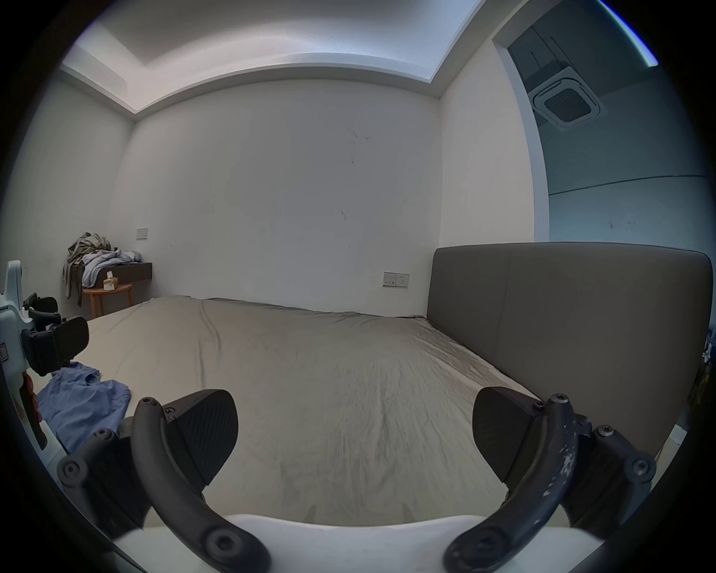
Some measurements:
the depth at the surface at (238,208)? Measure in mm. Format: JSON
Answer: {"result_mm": 1256}
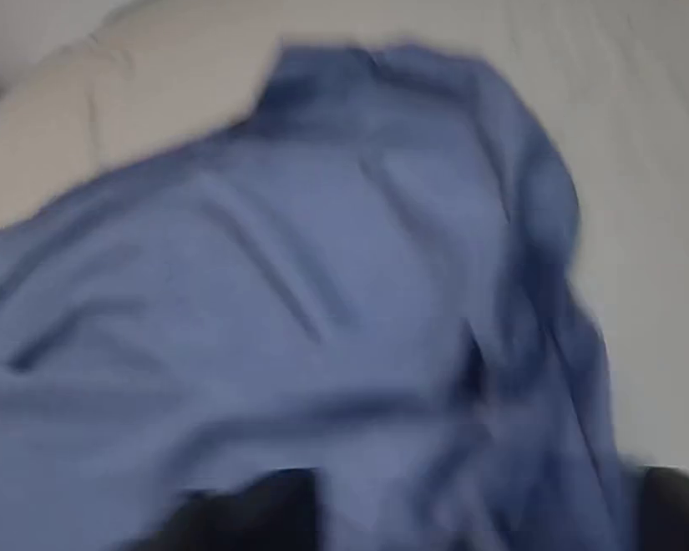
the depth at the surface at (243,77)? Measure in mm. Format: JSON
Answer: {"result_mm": 507}
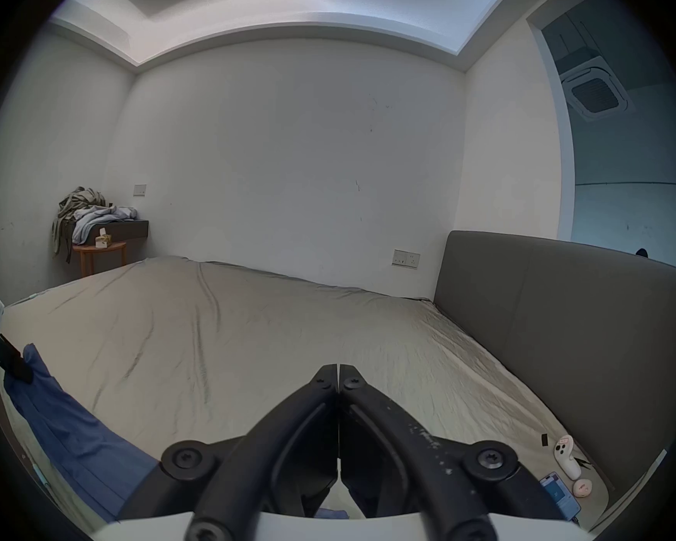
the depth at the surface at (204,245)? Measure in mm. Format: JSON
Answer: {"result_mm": 1365}
